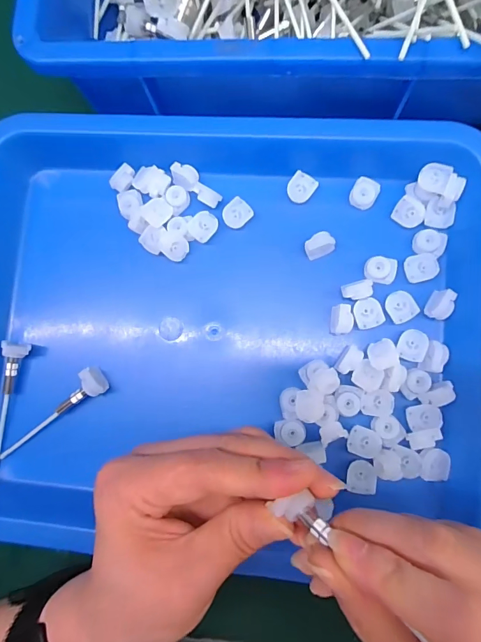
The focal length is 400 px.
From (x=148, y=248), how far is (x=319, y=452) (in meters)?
0.170

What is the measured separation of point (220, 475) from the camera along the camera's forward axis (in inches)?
5.87

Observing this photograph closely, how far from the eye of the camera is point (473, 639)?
104 millimetres

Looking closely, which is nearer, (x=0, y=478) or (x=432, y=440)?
(x=432, y=440)

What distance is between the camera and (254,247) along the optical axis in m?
0.265

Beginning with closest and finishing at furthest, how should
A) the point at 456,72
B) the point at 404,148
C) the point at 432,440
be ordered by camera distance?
the point at 456,72, the point at 432,440, the point at 404,148

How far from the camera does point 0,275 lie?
270 mm

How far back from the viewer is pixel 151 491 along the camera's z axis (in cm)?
15.3

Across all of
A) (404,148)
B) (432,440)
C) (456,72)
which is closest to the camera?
(456,72)

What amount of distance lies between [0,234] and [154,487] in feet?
0.695

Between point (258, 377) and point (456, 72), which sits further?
point (258, 377)

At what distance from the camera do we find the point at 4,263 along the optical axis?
0.890 ft

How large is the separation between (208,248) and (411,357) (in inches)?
5.75

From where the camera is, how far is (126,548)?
0.516 feet

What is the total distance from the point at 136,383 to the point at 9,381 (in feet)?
0.276

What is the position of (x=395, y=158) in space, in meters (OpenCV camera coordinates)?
(0.102, -0.106, 0.261)

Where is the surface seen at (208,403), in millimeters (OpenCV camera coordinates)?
(-20, 53, 257)

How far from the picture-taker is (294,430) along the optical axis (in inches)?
9.69

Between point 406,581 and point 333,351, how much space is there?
0.149m

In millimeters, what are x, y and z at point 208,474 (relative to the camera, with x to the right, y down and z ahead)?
(-12, 57, 149)

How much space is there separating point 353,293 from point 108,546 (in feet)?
0.611

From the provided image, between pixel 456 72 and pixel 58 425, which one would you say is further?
pixel 58 425

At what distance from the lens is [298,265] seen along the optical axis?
0.261 meters
